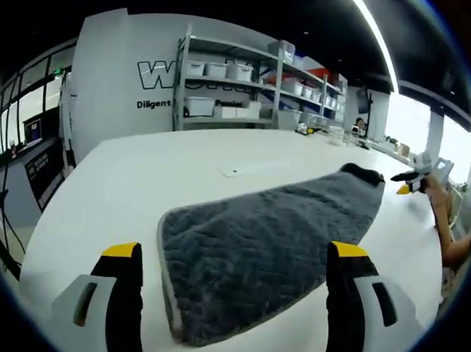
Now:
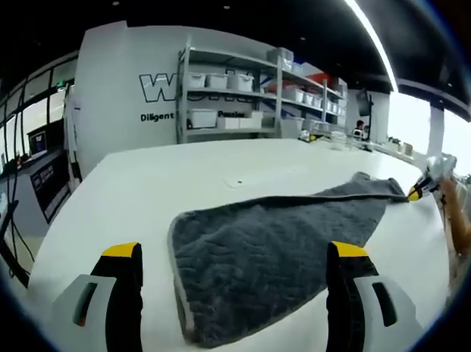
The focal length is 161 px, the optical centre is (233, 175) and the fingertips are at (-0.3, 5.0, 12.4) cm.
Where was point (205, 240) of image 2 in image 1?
[195, 230]
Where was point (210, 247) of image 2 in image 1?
[200, 239]
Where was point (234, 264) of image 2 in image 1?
[226, 258]
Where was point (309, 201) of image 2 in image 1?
[305, 194]
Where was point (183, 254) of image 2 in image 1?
[172, 246]
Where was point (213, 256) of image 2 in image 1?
[203, 249]
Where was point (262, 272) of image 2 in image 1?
[254, 268]
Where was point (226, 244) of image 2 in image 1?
[217, 235]
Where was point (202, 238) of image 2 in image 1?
[192, 229]
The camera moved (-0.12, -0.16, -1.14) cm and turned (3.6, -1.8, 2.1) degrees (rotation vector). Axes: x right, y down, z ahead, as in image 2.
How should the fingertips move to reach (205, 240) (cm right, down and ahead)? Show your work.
In image 1: (195, 230)
Lens distortion: small
Corrected for the turn = (195, 230) rotated by (-3.6, 1.8, -2.1) degrees = (202, 242)
Disparity in x = 202 − 205 = -3 px, too small to triangulate
Depth by eye ≈ 20.3 cm
Right of the camera ≈ -3.9 cm
Down from the camera ≈ 8.8 cm
Offset = (right, down, depth) − fingertips = (-3.9, 8.8, 20.3) − (-0.3, 5.0, 12.4) = (-3.6, 3.8, 7.9) cm
Between the fingers? no
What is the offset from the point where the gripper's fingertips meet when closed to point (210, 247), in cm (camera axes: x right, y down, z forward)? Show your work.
In image 1: (200, 239)
Lens distortion: small
Corrected for the turn = (200, 239) rotated by (-3.6, 1.8, -2.1) degrees = (207, 252)
Disparity in y = 252 − 247 = 5 px, too small to triangulate
Depth by eye ≈ 19.0 cm
Right of the camera ≈ -3.0 cm
Down from the camera ≈ 9.3 cm
Offset = (right, down, depth) − fingertips = (-3.0, 9.3, 19.0) − (-0.3, 5.0, 12.4) = (-2.7, 4.3, 6.6) cm
Between the fingers? no
